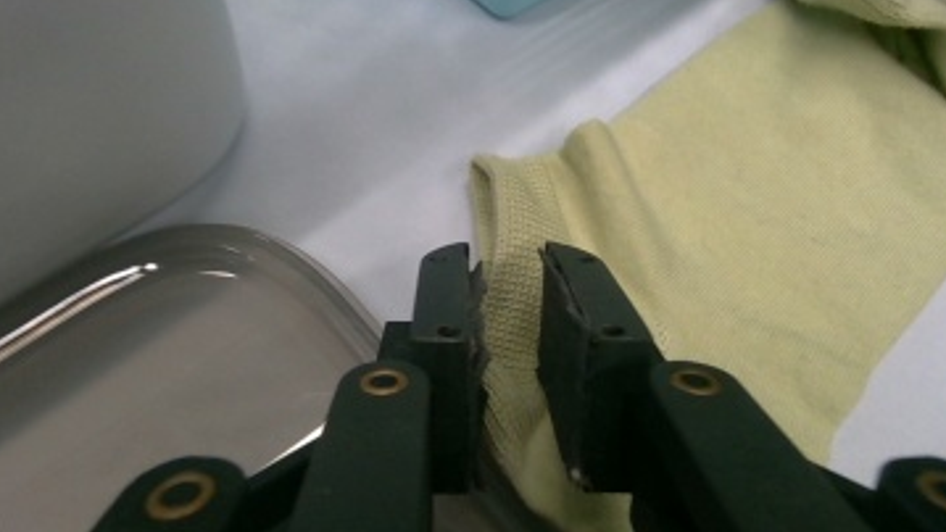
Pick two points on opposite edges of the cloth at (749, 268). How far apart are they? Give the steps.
Physical size ≈ 7.9 cm
Endpoints: (629, 112), (853, 402)
Apparent size = √((853 - 629)² + (402 - 112)²) = 366 px
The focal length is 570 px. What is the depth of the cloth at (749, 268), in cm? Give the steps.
Distance = focal length · physical size / apparent size = 570 · 7.9 / 366 = 12.3 cm
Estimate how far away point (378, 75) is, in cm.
14.6
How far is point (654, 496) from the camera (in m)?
0.069
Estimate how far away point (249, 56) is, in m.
0.147
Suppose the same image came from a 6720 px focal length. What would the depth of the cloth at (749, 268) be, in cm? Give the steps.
Distance = focal length · physical size / apparent size = 6720 · 7.9 / 366 = 145.0 cm
